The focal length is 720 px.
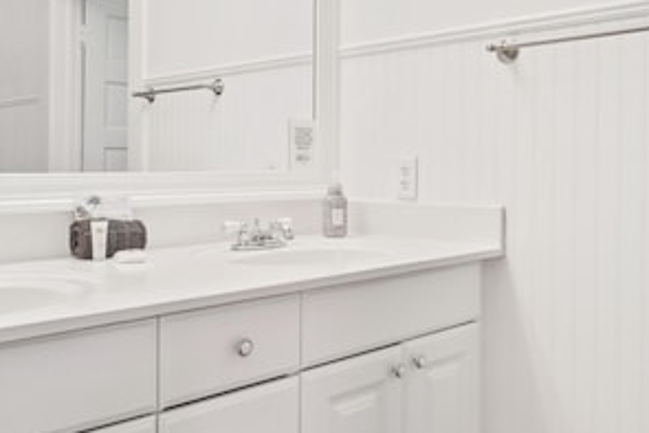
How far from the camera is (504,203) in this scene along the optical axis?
69.4 inches

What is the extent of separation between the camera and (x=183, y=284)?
49.3 inches

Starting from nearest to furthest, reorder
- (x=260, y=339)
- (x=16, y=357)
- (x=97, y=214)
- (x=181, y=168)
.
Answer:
(x=16, y=357) < (x=260, y=339) < (x=97, y=214) < (x=181, y=168)

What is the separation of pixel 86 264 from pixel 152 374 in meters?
0.46

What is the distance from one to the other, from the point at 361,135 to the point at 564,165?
25.3 inches

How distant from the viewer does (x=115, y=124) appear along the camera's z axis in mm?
1783

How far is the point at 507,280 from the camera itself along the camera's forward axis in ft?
5.82

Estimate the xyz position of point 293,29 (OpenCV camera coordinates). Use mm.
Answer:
(-94, -563, 2107)

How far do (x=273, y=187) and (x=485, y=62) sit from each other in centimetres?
70

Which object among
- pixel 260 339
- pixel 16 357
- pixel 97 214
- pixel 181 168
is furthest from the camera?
pixel 181 168

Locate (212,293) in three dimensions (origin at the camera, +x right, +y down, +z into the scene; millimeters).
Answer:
(-184, 122, 1184)

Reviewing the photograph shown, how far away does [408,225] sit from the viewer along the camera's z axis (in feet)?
6.45

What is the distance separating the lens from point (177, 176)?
73.8 inches

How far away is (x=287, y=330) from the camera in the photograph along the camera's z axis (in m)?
1.34

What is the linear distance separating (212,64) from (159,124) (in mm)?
272

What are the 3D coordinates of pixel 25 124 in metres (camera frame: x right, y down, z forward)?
(-0.68, -0.21, 1.60)

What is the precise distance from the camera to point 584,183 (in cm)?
161

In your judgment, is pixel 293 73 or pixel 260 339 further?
pixel 293 73

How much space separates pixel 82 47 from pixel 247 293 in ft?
2.88

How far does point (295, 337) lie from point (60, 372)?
18.0 inches

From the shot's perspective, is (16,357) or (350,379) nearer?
(16,357)

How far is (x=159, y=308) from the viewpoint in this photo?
112 cm
